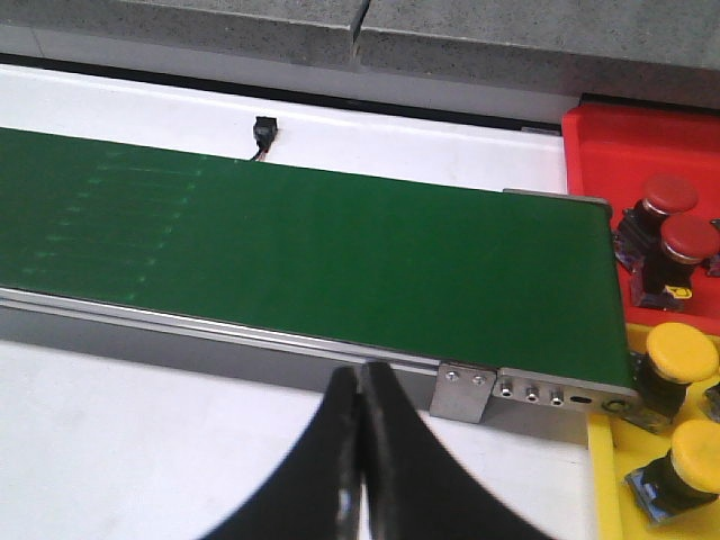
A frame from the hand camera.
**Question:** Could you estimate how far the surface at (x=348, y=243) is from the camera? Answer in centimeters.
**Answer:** Approximately 38 cm.

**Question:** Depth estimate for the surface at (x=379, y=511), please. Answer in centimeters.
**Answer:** Approximately 7 cm.

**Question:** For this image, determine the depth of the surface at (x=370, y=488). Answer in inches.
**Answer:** Approximately 4 in.

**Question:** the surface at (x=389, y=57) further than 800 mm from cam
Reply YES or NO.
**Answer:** NO.

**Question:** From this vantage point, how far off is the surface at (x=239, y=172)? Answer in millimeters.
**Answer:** Approximately 423 mm.

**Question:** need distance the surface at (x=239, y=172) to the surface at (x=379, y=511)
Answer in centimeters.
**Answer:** Approximately 37 cm.

